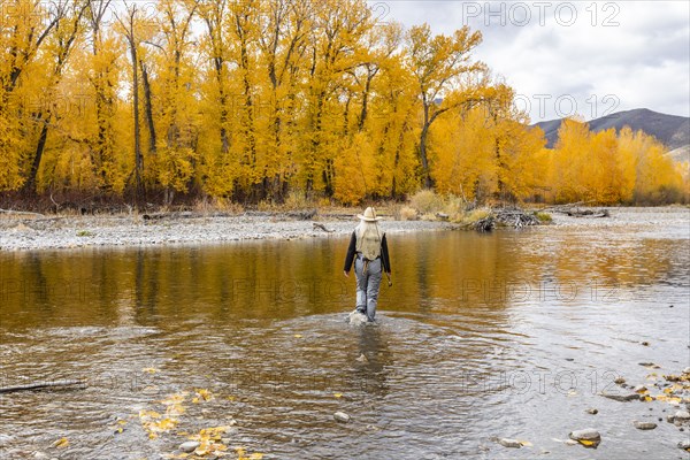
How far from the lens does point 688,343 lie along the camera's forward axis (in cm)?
901

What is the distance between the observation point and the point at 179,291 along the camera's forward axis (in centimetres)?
1373

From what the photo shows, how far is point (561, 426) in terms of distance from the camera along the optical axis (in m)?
5.89

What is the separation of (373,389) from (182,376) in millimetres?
2322

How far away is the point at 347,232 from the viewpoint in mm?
31938

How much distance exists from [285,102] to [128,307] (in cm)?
3141

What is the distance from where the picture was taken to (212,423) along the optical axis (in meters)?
5.87

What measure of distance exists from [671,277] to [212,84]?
106 ft

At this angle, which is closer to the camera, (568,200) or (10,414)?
(10,414)

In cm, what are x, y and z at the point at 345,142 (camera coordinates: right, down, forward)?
(4, -676, 4681)

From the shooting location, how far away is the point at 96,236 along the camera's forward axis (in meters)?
26.2

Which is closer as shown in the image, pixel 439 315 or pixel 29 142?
pixel 439 315

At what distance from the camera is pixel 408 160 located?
52656 millimetres

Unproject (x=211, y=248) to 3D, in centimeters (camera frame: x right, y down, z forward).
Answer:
(-516, 73, 2347)

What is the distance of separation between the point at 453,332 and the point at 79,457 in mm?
6104

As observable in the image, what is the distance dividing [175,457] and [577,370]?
5039mm

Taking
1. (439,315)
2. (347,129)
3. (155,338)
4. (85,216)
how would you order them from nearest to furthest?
(155,338) < (439,315) < (85,216) < (347,129)

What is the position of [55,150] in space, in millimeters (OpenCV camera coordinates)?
(-18953, -5238, 39906)

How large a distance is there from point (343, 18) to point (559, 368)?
4165 centimetres

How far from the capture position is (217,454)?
5.16m

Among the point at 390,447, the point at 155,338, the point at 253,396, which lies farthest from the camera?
the point at 155,338

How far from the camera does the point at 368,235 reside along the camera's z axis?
34.6 ft

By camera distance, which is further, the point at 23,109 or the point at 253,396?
the point at 23,109
